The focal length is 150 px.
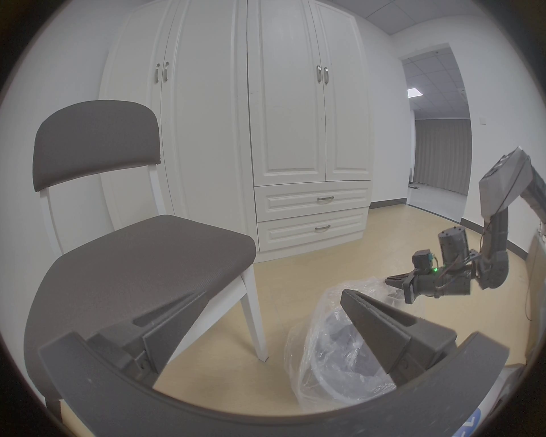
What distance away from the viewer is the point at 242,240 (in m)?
0.218

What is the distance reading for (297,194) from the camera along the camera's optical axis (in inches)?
29.85

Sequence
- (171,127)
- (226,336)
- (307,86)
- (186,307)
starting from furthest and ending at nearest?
1. (307,86)
2. (171,127)
3. (226,336)
4. (186,307)

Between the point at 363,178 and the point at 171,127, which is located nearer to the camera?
the point at 171,127

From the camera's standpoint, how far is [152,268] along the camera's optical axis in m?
0.149

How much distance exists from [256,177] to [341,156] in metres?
0.504

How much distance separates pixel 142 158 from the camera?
0.312 metres

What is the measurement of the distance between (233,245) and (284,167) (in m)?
0.586

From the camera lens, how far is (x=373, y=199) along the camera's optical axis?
5.373ft

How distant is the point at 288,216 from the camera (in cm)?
78.8

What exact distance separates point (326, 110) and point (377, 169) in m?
1.322

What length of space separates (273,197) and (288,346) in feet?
2.086

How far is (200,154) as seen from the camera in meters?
0.581

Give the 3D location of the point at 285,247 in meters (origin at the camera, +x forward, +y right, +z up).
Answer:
(0.862, 0.082, -0.164)

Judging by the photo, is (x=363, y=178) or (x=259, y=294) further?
(x=363, y=178)

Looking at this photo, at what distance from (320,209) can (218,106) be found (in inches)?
28.86

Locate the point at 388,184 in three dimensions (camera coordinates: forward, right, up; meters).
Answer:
(1.635, 1.565, 0.469)

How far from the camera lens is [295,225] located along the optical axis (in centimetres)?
82.6

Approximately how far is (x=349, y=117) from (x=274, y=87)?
0.462 metres

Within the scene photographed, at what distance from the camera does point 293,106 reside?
0.603 m

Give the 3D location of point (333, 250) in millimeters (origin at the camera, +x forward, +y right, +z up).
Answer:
(926, 409, -209)

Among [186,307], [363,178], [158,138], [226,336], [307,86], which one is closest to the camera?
[186,307]

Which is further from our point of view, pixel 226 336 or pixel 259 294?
pixel 259 294
